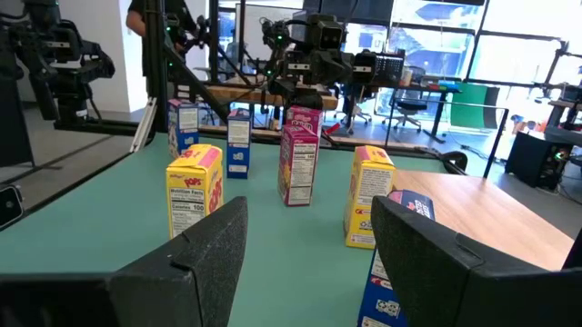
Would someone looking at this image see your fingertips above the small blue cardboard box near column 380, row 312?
yes
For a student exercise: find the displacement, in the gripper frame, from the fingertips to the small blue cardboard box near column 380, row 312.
right 2.6 in, down 6.0 in and forward 3.7 in
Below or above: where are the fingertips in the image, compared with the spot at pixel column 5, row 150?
below
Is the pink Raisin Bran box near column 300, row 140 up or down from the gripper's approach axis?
down
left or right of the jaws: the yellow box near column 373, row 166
right
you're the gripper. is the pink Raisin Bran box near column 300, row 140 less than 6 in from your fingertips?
no
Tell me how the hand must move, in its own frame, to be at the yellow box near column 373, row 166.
right 3.5 in, down 2.9 in and forward 9.2 in
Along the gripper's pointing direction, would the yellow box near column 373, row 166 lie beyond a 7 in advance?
yes
